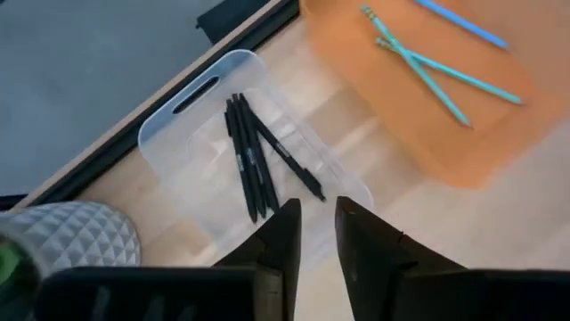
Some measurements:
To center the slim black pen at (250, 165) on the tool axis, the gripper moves 5.3 centimeters left and 6.0 centimeters down.
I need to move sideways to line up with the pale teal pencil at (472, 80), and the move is 20.2 centimeters right.
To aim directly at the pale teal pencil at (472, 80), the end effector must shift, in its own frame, up.
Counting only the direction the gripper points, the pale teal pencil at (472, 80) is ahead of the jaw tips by 24.6 centimeters.
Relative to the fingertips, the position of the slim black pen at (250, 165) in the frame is higher.
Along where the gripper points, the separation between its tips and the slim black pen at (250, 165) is 21.3 centimeters.
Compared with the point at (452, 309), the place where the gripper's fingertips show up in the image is higher.
